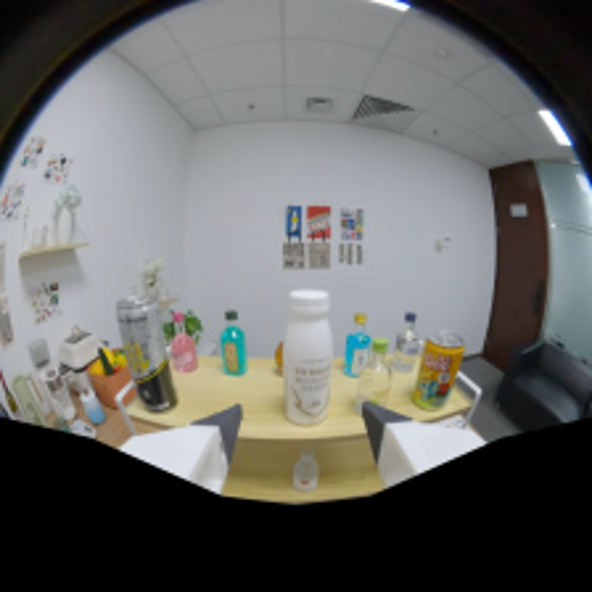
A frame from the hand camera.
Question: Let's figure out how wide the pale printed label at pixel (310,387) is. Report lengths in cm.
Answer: 4.2 cm.

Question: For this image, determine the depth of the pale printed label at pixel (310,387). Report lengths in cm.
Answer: 22.2 cm.

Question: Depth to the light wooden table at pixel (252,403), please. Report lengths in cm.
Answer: 27.4 cm.

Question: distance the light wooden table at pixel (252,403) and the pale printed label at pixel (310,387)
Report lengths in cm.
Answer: 9.9 cm.

